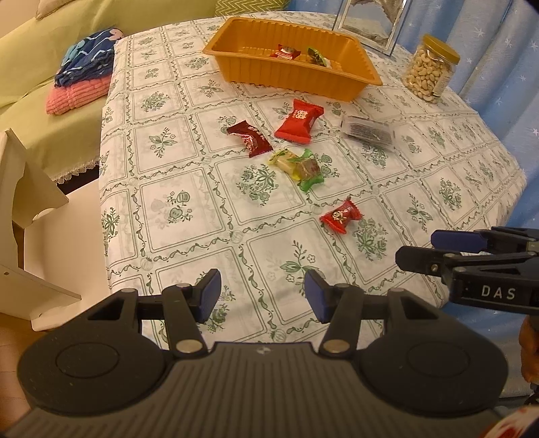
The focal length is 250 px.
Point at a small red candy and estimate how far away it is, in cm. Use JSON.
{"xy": [337, 218], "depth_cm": 24.0}
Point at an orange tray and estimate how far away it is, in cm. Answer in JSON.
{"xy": [242, 46], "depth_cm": 44.0}
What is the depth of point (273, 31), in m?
0.41
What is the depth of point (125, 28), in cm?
92.8
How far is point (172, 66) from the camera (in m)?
0.39
